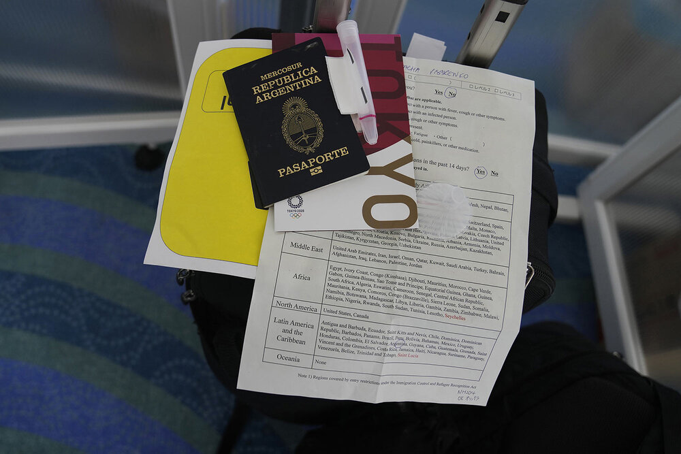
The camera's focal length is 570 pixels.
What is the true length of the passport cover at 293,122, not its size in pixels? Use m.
Best guess, 0.122 m.
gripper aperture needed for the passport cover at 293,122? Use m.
The passport cover at 293,122: about 0.086 m.
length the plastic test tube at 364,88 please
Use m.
close to 0.112 m
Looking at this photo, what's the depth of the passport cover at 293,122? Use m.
Somewhere near 0.501 m.
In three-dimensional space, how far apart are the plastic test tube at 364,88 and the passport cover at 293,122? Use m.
About 0.070 m apart.
